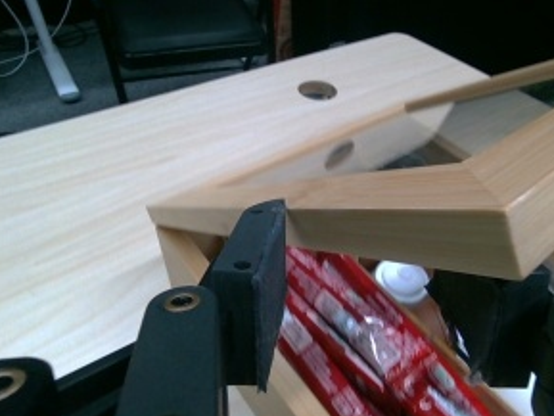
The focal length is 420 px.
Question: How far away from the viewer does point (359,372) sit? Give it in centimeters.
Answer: around 19.0 cm

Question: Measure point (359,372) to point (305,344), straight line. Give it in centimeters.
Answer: around 3.0 cm

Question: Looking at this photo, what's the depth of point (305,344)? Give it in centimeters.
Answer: around 20.4 cm

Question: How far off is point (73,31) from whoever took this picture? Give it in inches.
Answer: around 80.1 in

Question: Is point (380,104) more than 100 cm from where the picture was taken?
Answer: no

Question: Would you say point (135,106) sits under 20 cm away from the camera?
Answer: no

